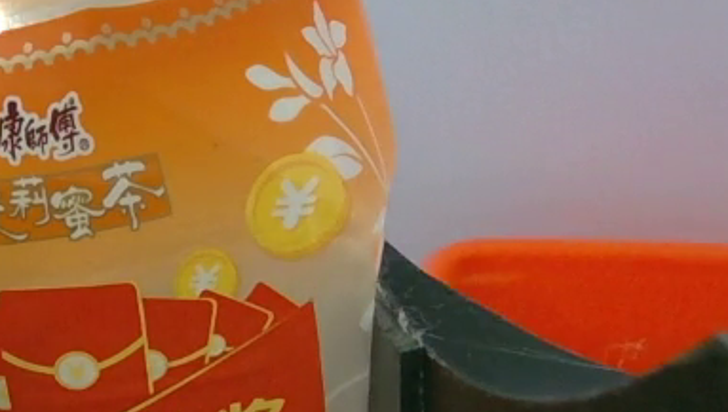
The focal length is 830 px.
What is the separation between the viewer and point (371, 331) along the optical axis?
9.5 cm

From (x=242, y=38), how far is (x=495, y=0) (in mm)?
565

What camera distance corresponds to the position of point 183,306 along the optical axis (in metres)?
0.085

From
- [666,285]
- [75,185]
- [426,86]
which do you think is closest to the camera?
[75,185]

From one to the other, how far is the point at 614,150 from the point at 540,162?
53 mm

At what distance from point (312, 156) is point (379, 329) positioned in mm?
20

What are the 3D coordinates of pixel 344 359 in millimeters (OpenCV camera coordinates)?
(-3, 17, 94)

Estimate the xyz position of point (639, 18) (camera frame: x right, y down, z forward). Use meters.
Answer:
(0.189, -0.133, 0.609)

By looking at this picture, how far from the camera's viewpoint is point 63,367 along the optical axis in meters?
0.082

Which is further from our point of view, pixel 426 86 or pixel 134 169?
pixel 426 86

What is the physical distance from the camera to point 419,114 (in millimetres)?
683

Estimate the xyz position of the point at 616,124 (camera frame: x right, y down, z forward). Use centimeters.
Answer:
(18.3, -6.3, 65.2)

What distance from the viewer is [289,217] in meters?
0.088

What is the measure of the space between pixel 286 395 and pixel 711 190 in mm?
628

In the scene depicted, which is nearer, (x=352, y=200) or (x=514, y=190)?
(x=352, y=200)

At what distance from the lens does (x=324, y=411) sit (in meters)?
0.093

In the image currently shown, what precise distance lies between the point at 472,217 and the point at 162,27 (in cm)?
64.7

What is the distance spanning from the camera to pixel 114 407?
0.274 feet

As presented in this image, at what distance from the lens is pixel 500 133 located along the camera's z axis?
0.676 m

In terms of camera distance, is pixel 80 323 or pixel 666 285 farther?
pixel 666 285

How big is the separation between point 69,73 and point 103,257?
0.063 feet

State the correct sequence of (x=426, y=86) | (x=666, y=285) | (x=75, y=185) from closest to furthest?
(x=75, y=185), (x=666, y=285), (x=426, y=86)

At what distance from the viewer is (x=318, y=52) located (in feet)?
0.299
